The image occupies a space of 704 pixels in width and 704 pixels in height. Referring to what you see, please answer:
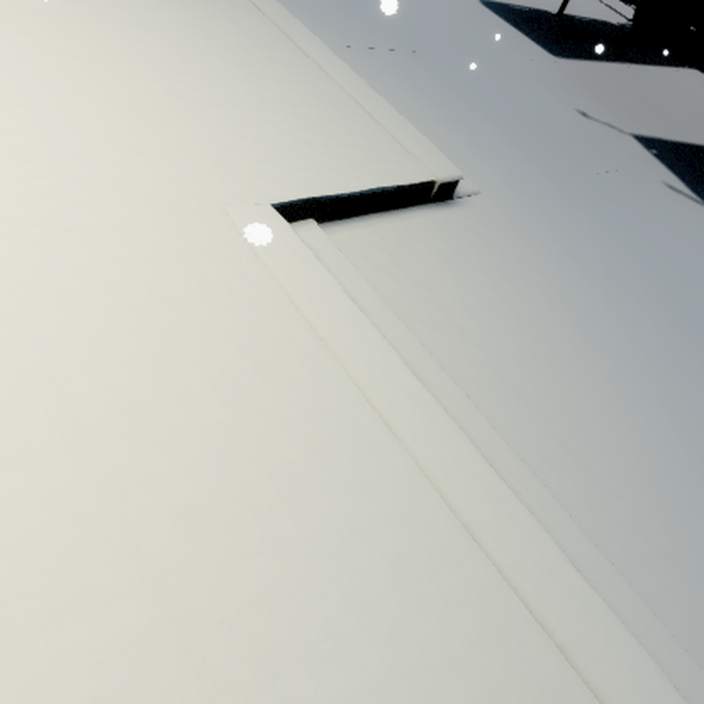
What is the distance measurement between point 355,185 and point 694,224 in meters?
4.85

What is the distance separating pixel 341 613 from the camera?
7.25 ft

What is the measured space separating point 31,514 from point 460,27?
9528 mm

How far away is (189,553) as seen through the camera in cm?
224

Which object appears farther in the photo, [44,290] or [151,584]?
[44,290]

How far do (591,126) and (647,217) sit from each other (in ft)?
7.60

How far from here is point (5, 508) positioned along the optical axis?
2206 millimetres

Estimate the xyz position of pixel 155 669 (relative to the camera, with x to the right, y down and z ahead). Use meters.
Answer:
(-0.65, 1.07, 1.97)

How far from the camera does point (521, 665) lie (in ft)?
7.35

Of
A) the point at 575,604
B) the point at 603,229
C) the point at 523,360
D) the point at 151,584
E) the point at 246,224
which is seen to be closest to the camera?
the point at 151,584

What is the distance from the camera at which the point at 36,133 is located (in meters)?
3.63

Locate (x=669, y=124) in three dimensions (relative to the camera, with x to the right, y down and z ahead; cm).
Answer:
(568, -407, 897)

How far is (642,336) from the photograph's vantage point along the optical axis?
4465 mm

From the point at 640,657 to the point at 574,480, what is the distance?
1100 millimetres

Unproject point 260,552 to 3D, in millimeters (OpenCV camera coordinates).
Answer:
(-357, 811, 2296)

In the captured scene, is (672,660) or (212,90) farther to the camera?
(212,90)

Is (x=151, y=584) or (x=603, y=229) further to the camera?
(x=603, y=229)

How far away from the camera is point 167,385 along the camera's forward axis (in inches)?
106

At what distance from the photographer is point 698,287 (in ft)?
17.6

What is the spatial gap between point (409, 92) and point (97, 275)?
191 inches

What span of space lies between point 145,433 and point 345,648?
123 cm

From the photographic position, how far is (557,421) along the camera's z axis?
3.56 metres

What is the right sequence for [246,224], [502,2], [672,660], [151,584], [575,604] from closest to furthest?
[151,584], [575,604], [672,660], [246,224], [502,2]
